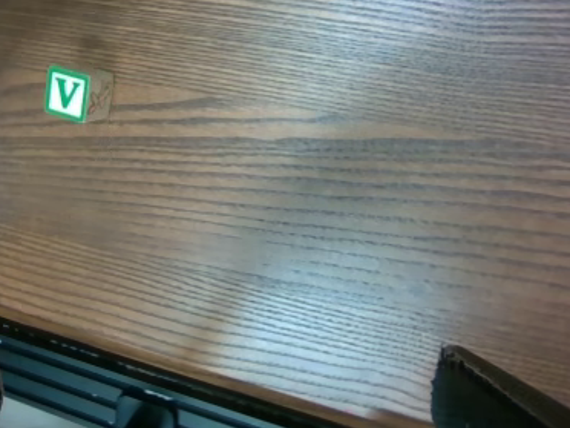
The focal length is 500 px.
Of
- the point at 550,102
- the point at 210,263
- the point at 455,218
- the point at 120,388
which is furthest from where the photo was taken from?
the point at 120,388

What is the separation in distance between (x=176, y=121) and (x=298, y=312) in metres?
0.15

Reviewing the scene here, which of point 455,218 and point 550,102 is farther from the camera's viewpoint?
point 455,218

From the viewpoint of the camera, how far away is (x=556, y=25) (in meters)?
0.26

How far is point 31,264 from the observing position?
0.37 m

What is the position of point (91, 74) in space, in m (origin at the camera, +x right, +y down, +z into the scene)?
(-0.125, -0.091, 0.304)

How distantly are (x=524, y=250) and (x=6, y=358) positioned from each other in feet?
1.24

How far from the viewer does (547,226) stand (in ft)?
0.95

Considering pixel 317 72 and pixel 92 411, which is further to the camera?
pixel 92 411

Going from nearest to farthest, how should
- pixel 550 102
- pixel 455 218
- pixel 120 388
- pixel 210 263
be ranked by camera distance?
pixel 550 102
pixel 455 218
pixel 210 263
pixel 120 388

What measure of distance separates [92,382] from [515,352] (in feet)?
0.94

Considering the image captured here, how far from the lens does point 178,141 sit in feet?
1.03

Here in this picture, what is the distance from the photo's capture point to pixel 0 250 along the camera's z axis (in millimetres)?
370

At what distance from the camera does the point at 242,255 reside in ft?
1.08

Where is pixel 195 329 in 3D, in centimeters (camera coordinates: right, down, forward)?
(-6.5, 8.2, 35.6)

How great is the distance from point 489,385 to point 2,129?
0.36m

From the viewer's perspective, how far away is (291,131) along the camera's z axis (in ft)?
0.98

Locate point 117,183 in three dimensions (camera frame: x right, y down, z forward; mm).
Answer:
(-116, -21, 332)

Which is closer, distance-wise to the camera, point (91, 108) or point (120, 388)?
point (91, 108)

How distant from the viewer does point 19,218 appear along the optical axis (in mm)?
358

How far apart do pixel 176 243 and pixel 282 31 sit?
0.506ft

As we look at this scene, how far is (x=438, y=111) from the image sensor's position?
28.2cm

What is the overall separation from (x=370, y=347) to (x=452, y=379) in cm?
24.6
